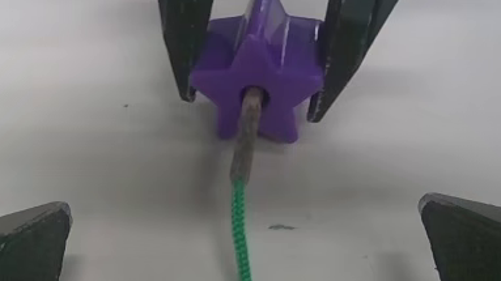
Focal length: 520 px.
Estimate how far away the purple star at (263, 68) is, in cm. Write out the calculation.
Physical size ≈ 3.0 cm
Edges: (203, 46), (320, 89)
Size in the image = √((320 − 203)² + (89 − 46)²) = 125 px
Distance from the camera = focal length × physical size ÷ size in the image = 520 × 3.0 ÷ 125 = 12.5 cm
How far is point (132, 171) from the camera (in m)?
0.131
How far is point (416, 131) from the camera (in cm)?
14.1
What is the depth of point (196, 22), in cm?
12.3
